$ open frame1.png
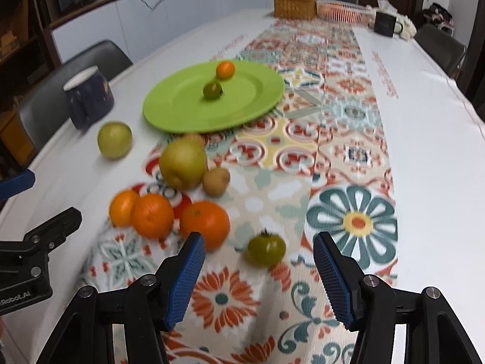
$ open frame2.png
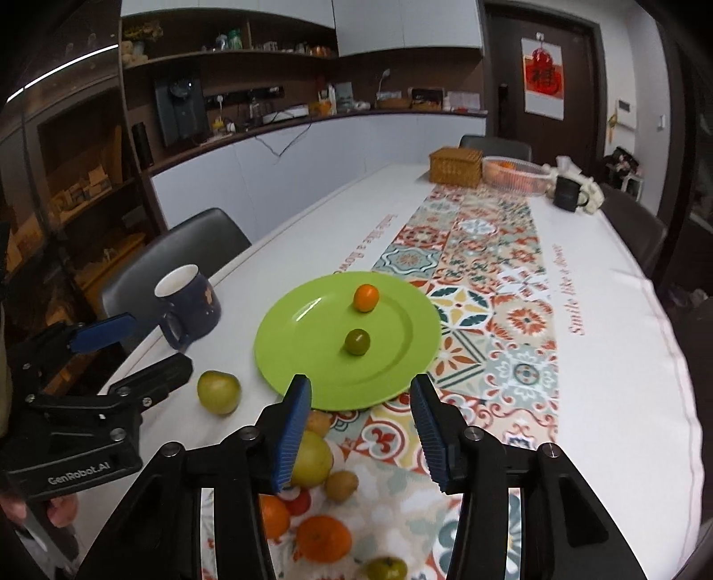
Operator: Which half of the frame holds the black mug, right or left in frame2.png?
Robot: left
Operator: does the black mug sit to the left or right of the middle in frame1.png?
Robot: right
